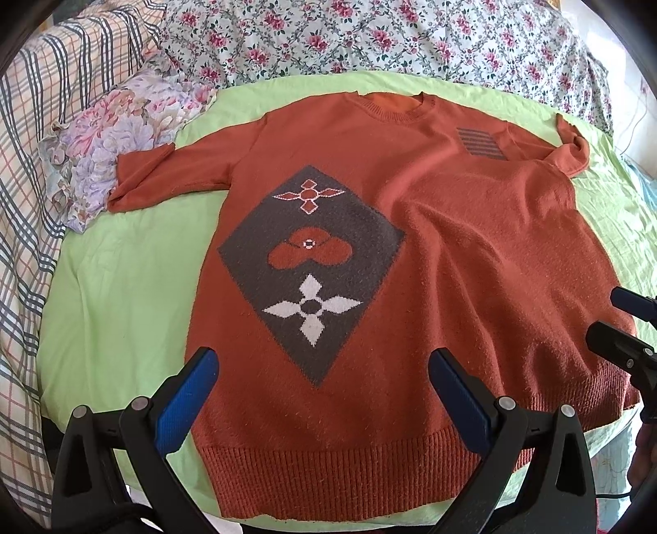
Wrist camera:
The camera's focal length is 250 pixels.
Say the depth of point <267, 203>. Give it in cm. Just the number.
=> 27.3
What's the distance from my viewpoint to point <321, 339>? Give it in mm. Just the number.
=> 186
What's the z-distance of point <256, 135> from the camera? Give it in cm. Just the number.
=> 38.0
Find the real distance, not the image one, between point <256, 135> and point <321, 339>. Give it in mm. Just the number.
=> 368
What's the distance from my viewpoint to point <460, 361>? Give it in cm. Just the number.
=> 16.4
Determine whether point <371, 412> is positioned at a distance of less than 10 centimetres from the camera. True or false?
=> false
